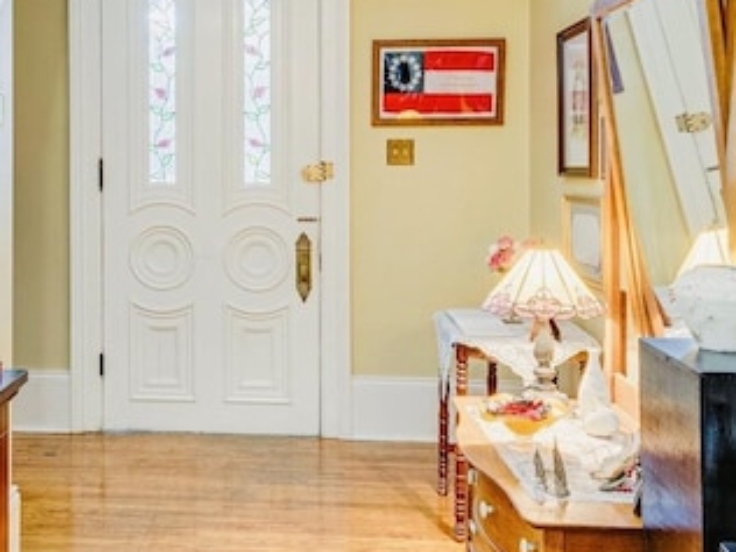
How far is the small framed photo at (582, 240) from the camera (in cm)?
349.8
